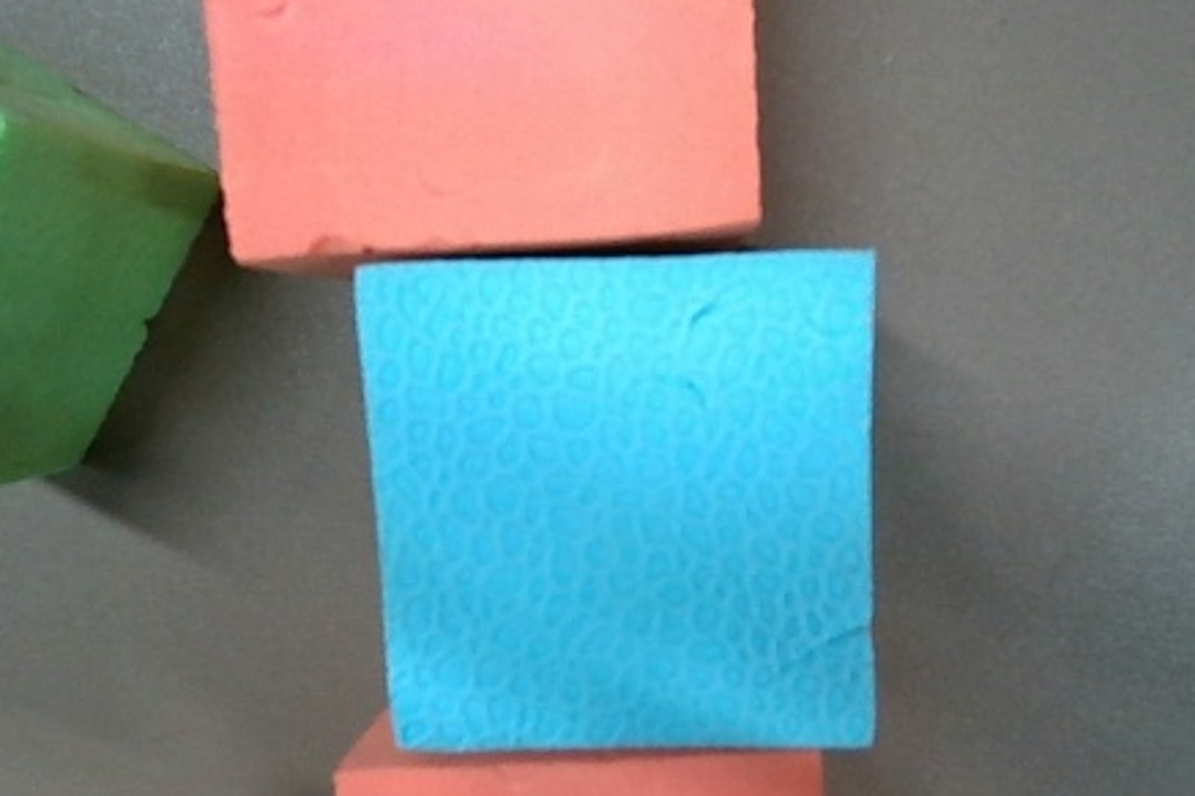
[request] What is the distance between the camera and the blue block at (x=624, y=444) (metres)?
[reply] About 0.124 metres from the camera.
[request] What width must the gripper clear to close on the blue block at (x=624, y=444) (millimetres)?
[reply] About 58 millimetres across.
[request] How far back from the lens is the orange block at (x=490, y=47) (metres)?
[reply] It's about 0.118 metres away.
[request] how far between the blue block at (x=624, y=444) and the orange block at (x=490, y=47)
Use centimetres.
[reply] Roughly 4.7 centimetres.
